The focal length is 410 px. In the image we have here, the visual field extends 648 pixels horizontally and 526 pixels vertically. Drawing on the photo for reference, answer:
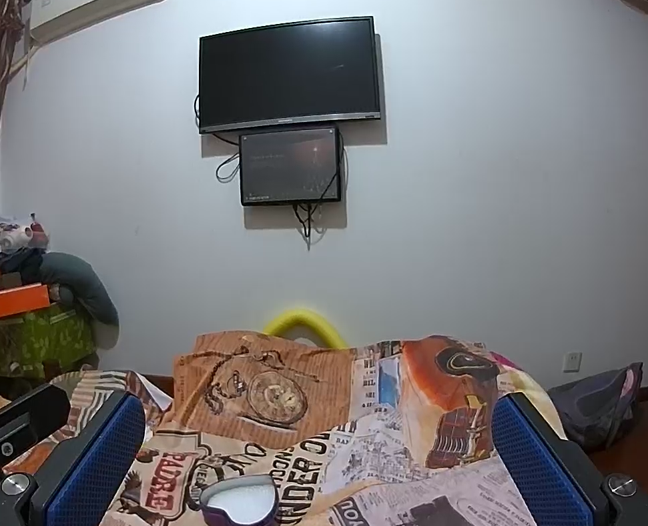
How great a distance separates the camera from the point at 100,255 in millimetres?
1781

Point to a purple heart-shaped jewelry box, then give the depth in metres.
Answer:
[241,508], 0.426 metres

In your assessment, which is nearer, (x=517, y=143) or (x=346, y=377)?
(x=346, y=377)

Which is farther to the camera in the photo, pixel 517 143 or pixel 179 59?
pixel 179 59

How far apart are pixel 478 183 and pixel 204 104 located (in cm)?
115.2

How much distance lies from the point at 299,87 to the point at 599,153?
1.297 m

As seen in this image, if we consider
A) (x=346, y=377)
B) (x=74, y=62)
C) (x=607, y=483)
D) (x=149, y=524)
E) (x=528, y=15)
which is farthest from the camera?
(x=74, y=62)

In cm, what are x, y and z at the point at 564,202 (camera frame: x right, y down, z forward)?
(100.2, -26.2, 150.0)

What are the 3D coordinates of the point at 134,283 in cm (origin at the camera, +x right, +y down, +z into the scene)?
(-88.1, 8.7, 177.6)

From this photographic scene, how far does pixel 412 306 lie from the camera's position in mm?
1640

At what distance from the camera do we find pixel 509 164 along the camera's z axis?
151.2 centimetres

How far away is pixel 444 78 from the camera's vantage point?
150.0cm

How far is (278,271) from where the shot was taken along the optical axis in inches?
66.46

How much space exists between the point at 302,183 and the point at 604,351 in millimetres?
1546

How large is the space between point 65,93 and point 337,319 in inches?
70.60

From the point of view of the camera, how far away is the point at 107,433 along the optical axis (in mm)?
87

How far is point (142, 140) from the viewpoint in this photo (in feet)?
5.540

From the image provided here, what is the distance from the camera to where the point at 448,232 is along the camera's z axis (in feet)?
5.188
